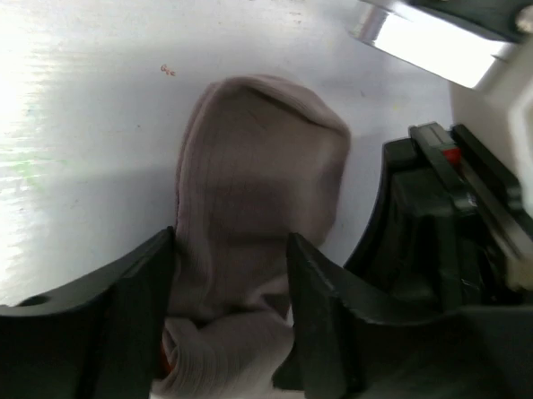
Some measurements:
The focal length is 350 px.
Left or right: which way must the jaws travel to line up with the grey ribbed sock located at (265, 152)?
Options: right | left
right
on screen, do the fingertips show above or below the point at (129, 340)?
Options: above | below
above
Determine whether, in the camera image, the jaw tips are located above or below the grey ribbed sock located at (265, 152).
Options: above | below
below
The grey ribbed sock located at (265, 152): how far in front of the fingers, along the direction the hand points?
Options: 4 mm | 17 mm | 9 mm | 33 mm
33 mm
